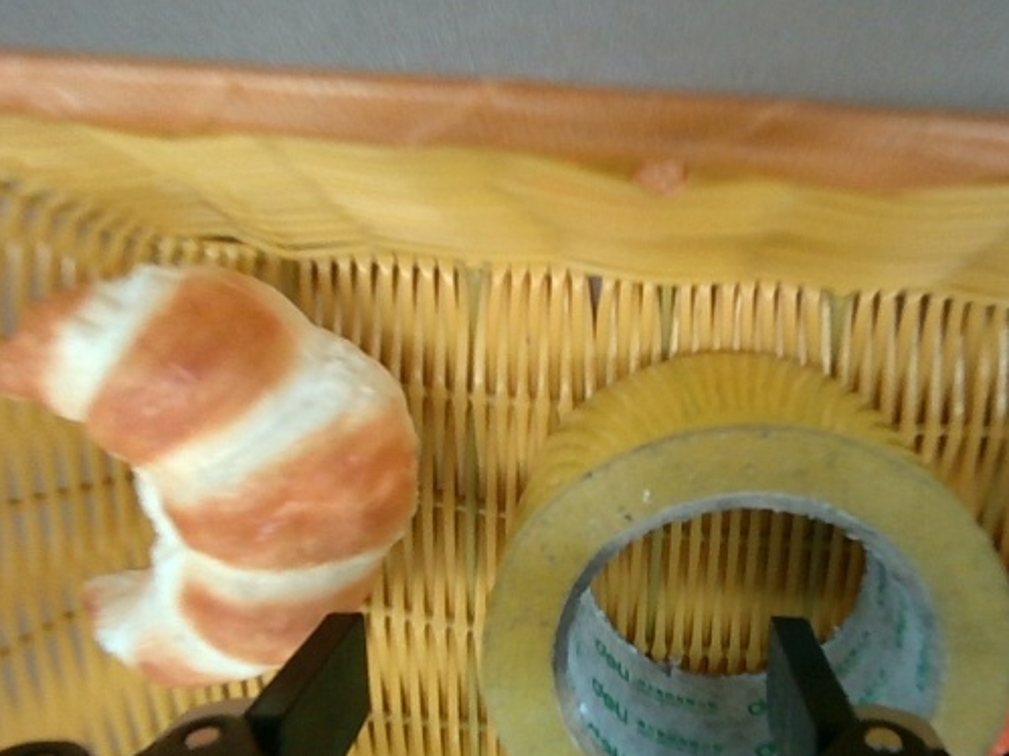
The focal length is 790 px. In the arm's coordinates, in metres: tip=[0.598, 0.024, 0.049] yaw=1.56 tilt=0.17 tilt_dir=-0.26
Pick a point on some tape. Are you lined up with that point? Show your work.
Tape: pixel (652, 754)
Going straight down, the gripper lands at: (566, 670)
Gap right in the image ~ 0.017 m
Gap up in the image ~ -0.034 m
Image right, in the arm's axes = (cos(yaw), sin(yaw)) = (cos(1.56), sin(1.56)) = (0.011, 1.000)
Image up, in the arm's axes = (-sin(yaw), cos(yaw)) = (-1.000, 0.011)
Move = gap right * image right + gap up * image up = 0.017 * (0.011, 1.000) + (-0.034) * (-1.000, 0.011) = (0.034, 0.017) m
New position = tip + move = (0.598, 0.024) + (0.034, 0.017) = (0.632, 0.041) m
Length of the move = sqrt(0.034**2 + 0.017**2) = 0.038 m
Lined up (within 0.02 m)? 0.038 >= 0.02, so no
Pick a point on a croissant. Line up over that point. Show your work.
Croissant: pixel (265, 435)
Going straight down, the gripper lands at: (566, 670)
Gap right in the image ~ -0.059 m
Gap up in the image ~ 0.052 m
Image right, in the arm's axes = (cos(yaw), sin(yaw)) = (cos(1.56), sin(1.56)) = (0.011, 1.000)
Image up, in the arm's axes = (-sin(yaw), cos(yaw)) = (-1.000, 0.011)
Move = gap right * image right + gap up * image up = -0.059 * (0.011, 1.000) + 0.052 * (-1.000, 0.011) = (-0.053, -0.058) m
New position = tip + move = (0.598, 0.024) + (-0.053, -0.058) = (0.545, -0.034) m
Length of the move = sqrt((-0.053)**2 + (-0.058)**2) = 0.079 m
Already lined up (within 0.02 m)? 0.079 >= 0.02, so no
